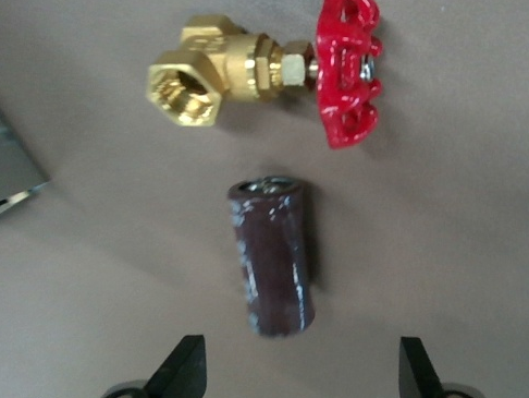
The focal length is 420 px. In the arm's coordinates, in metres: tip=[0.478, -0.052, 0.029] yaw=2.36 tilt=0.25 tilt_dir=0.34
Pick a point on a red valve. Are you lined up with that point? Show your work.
Red valve: pixel (347, 45)
Going straight down, the gripper lands at: (314, 313)
Gap right in the picture ≈ 0.020 m
Gap up in the picture ≈ 0.117 m
Picture right, in the arm's axes = (cos(yaw), sin(yaw)) = (cos(2.36), sin(2.36)) = (-0.710, 0.704)
Picture up, in the arm's axes = (-sin(yaw), cos(yaw)) = (-0.704, -0.710)
Move = gap right × picture right + gap up × picture up = 0.020 × (-0.710, 0.704) + 0.117 × (-0.704, -0.710) = (-0.097, -0.069) m
Goal = tip + move = (0.478, -0.052) + (-0.097, -0.069) = (0.381, -0.121) m
Distance to move = √((-0.097)² + (-0.069)²) = 0.119 m
Lined up (within 0.02 m)? 0.119 ≥ 0.02, so no
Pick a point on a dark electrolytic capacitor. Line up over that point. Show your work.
Dark electrolytic capacitor: pixel (267, 203)
Going straight down, the gripper lands at: (314, 313)
Gap right in the picture ≈ -0.012 m
Gap up in the picture ≈ 0.064 m
Picture right, in the arm's axes = (cos(yaw), sin(yaw)) = (cos(2.36), sin(2.36)) = (-0.710, 0.704)
Picture up, in the arm's axes = (-sin(yaw), cos(yaw)) = (-0.704, -0.710)
Move = gap right × picture right + gap up × picture up = -0.012 × (-0.710, 0.704) + 0.064 × (-0.704, -0.710) = (-0.037, -0.054) m
Goal = tip + move = (0.478, -0.052) + (-0.037, -0.054) = (0.441, -0.106) m
Distance to move = √((-0.037)² + (-0.054)²) = 0.065 m
Already lined up (within 0.02 m)? 0.065 ≥ 0.02, so no
